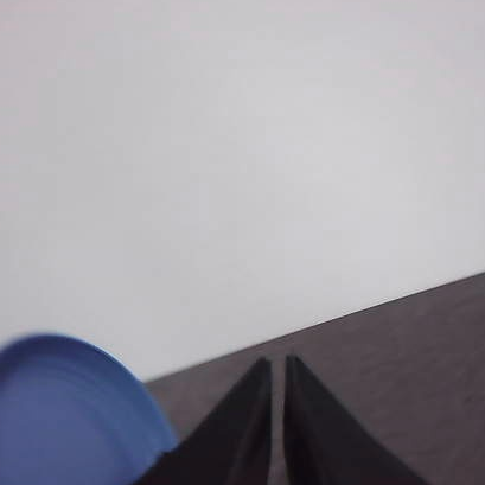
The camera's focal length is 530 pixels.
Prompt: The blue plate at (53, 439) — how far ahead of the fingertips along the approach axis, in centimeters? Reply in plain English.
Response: Along the gripper's pointing direction, the blue plate at (53, 439) lies ahead of the fingertips by 19.4 centimeters.

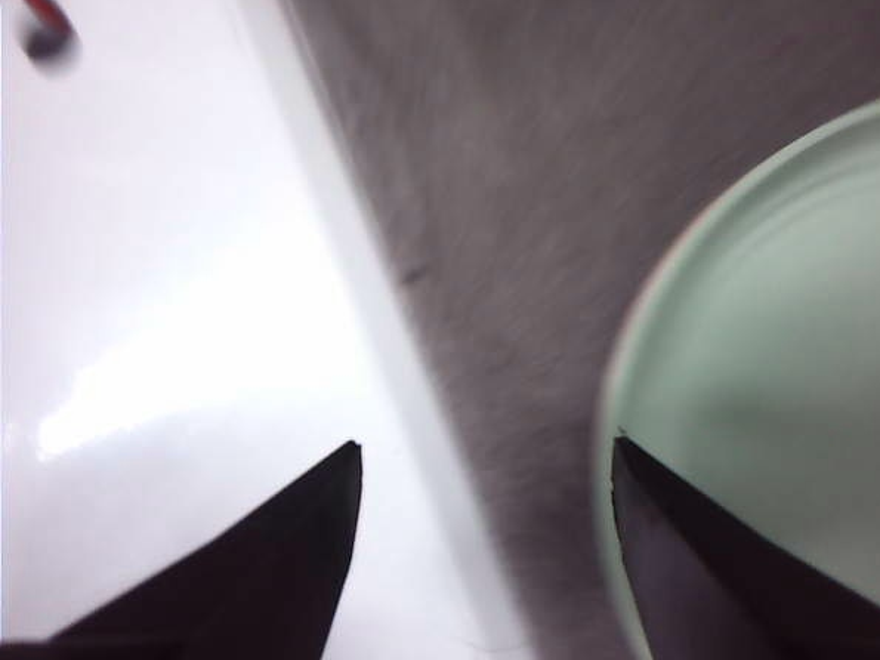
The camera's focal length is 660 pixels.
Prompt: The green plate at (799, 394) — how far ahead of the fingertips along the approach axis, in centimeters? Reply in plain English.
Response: Along the gripper's pointing direction, the green plate at (799, 394) lies ahead of the fingertips by 8.4 centimeters.

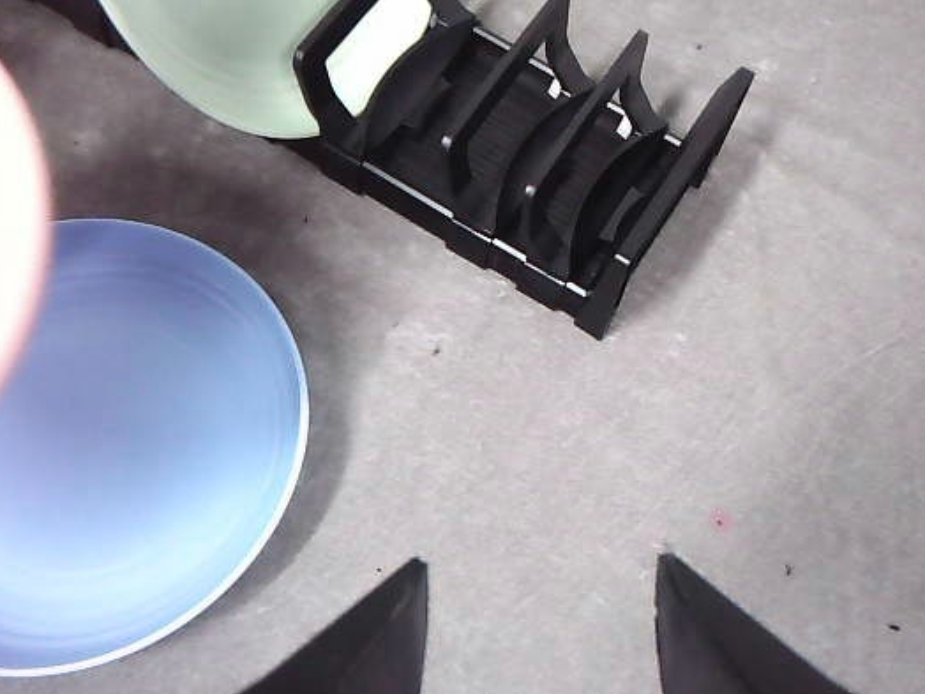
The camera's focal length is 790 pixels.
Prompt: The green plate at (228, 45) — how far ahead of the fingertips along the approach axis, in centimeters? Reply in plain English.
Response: Along the gripper's pointing direction, the green plate at (228, 45) lies ahead of the fingertips by 28.8 centimeters.

